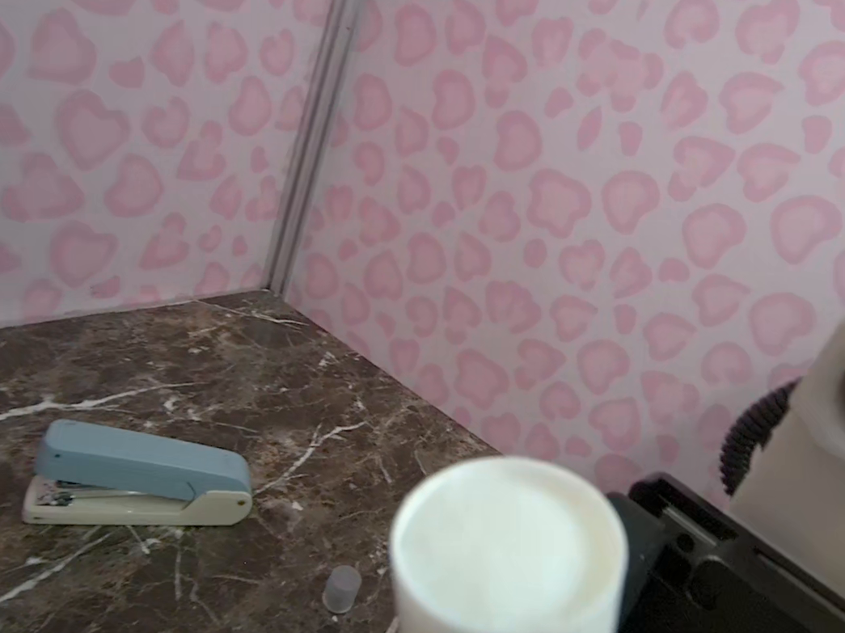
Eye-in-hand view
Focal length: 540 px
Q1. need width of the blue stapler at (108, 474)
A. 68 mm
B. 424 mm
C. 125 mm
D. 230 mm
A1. A

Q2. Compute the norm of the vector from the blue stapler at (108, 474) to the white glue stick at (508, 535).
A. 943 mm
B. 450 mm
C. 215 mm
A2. B

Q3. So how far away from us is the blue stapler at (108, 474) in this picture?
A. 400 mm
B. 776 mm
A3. A

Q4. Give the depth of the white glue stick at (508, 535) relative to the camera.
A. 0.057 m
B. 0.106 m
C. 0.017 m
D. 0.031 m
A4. A

